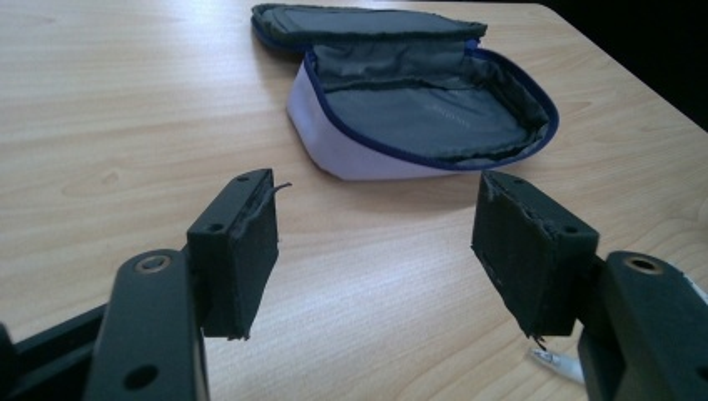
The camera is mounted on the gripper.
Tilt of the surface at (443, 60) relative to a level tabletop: 65 deg
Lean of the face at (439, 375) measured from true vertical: 90 deg
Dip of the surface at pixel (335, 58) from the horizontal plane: 44 deg
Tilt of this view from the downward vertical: 39 deg
